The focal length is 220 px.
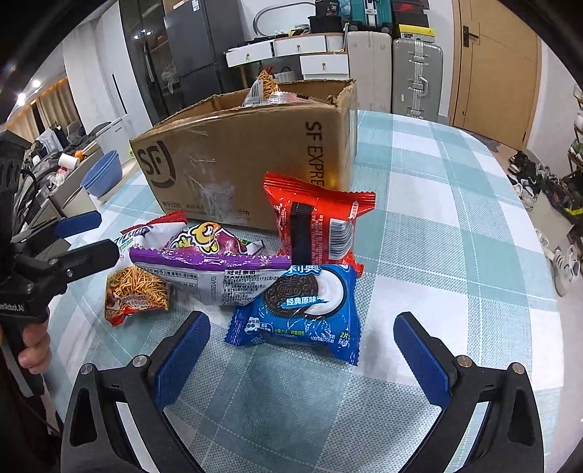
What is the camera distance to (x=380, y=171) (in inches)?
10.99

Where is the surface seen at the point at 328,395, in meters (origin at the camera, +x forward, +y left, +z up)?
(0.125, -0.017, -0.095)

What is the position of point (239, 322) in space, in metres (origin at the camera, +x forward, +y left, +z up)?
(0.149, 0.044, -0.050)

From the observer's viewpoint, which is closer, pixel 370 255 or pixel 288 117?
pixel 288 117

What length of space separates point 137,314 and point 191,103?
2.997 meters

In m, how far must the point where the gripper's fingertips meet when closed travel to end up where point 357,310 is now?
0.053

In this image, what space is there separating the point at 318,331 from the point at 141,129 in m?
4.180

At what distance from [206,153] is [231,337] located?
14.4cm

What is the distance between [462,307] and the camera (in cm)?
14.8

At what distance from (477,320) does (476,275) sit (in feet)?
0.154

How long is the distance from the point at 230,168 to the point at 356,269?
12.9 cm

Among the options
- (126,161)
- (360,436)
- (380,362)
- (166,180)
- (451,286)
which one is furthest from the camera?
(126,161)

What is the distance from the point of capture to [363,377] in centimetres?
12.9

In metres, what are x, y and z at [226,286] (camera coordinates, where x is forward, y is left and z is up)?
(0.127, 0.045, -0.020)

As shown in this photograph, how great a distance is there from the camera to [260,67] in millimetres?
1791

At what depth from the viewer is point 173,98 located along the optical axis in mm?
2199

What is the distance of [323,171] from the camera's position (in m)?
0.144

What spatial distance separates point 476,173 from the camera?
27.0cm

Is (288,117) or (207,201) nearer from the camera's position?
(288,117)

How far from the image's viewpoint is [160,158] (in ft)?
0.577

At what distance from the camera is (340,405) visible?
4.70 inches

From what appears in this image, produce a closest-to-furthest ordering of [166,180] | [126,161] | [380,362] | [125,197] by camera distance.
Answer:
[380,362] → [166,180] → [125,197] → [126,161]

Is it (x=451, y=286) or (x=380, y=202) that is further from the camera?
(x=380, y=202)

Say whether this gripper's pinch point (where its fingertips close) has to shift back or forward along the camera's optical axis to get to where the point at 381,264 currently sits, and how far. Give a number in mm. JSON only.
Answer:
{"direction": "forward", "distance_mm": 57}

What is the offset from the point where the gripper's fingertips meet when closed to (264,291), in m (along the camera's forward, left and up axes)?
(0.018, 0.026, 0.010)

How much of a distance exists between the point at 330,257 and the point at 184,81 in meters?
3.046

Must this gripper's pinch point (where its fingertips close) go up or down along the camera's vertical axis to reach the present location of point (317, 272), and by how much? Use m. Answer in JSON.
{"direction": "up", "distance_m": 0.022}
